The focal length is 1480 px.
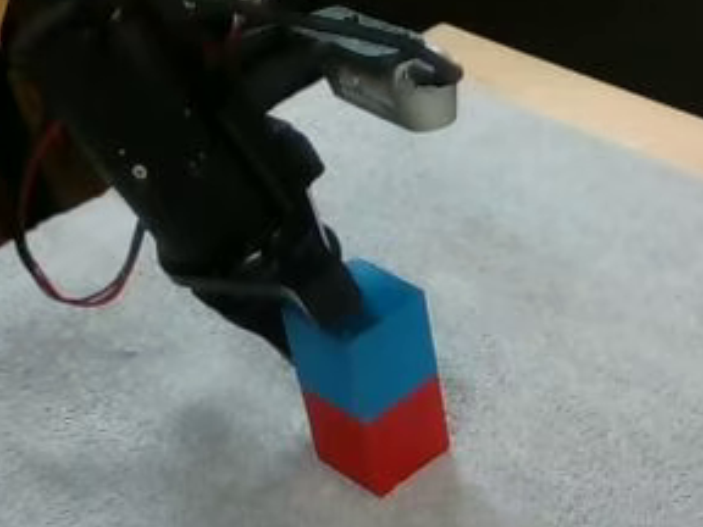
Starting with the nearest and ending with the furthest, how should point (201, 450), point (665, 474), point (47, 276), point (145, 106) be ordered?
point (145, 106)
point (665, 474)
point (201, 450)
point (47, 276)

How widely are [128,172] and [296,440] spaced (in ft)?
0.486

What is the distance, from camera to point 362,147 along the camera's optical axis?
0.810 metres

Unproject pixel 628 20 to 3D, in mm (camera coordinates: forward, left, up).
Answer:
(987, -182, 158)

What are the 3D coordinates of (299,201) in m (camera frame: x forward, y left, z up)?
(0.533, 0.018, 0.022)

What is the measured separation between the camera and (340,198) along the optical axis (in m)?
0.770

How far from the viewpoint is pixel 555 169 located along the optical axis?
760 millimetres

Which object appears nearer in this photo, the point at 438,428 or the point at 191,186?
the point at 191,186

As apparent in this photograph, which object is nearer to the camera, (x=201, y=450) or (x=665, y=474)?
(x=665, y=474)

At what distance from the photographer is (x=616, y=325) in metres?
0.645

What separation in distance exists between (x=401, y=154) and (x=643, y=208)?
0.466 feet

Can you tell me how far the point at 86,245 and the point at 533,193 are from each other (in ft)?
0.748

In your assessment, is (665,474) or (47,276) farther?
(47,276)

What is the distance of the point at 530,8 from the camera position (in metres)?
1.048

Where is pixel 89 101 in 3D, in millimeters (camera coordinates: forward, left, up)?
(510, 86, 53)

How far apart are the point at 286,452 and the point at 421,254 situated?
5.73 inches

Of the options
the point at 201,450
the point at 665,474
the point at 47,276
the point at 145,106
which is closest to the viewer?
the point at 145,106

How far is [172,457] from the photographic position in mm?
621

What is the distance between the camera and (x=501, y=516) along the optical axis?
559 millimetres

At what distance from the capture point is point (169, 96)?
507mm

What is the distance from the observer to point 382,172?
78.5cm

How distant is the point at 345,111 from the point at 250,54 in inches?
12.48

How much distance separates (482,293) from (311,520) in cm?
15.7
